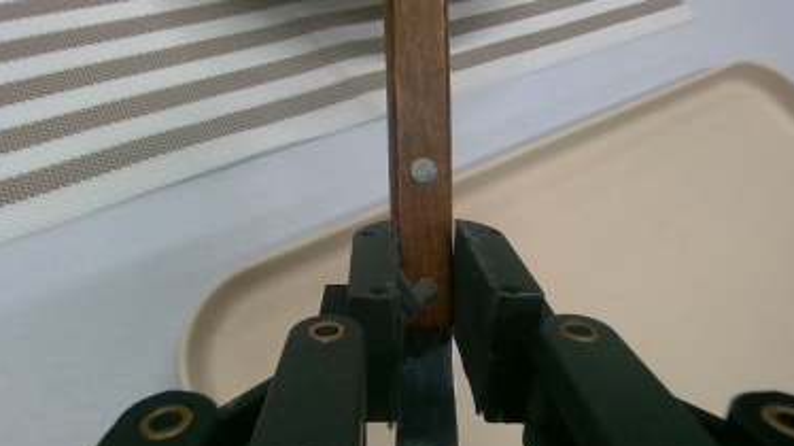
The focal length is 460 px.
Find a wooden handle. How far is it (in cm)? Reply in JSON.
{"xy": [417, 37], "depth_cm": 10.1}
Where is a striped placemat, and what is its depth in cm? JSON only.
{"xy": [100, 98], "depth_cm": 19.4}
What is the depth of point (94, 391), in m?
0.15
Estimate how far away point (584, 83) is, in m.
0.27
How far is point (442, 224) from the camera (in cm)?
10.3
